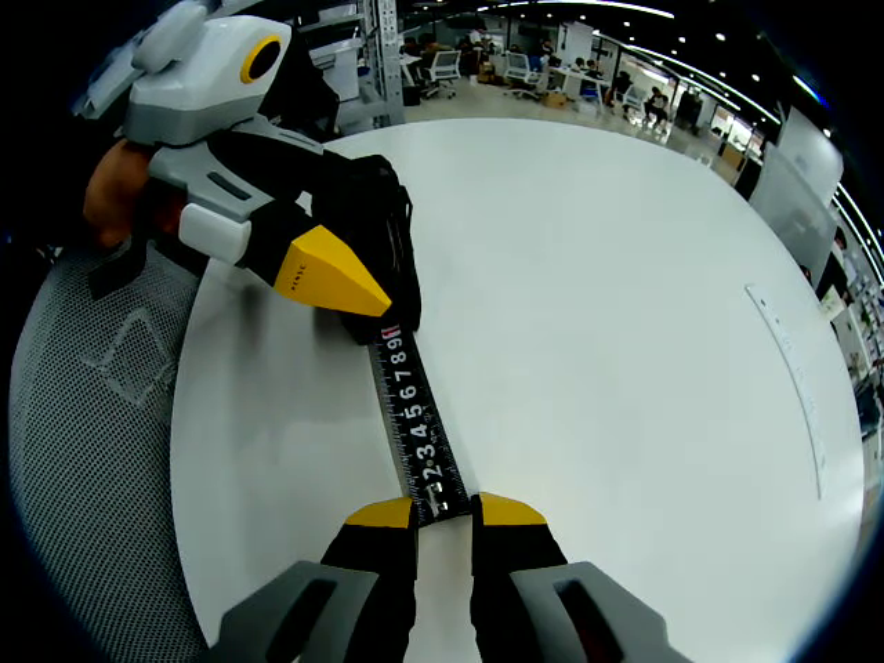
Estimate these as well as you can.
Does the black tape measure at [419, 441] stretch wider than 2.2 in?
No.
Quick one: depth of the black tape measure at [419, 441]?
Roughly 11.9 cm.
